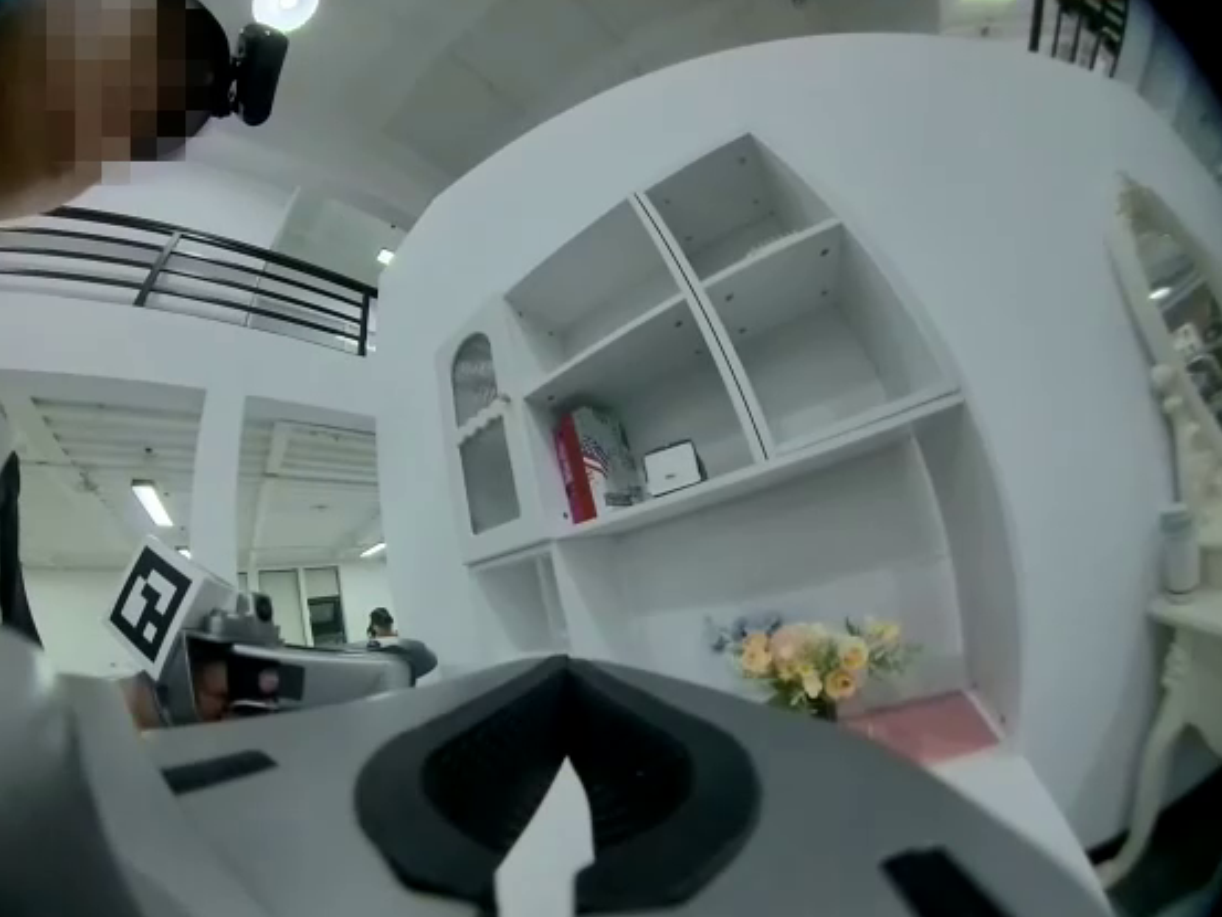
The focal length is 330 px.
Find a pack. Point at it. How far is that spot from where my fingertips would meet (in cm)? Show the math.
Where the fingertips would meet: at (558, 657), depth: about 10.7 cm
Pack: at (675, 467), depth: about 52.1 cm
Ahead = object depth - fingertip depth = 52.1 - 10.7 = 41.4 cm
Right of the fingertips: about 16.1 cm
Down from the fingertips: about -10.5 cm
Total distance = sqrt(ahead^2 + right^2 + down^2) = sqrt(41.4^2 + 16.1^2 + (-10.5)^2) = 45.6 cm
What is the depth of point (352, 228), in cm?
296.1
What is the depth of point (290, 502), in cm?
302.8
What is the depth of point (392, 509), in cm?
162.7
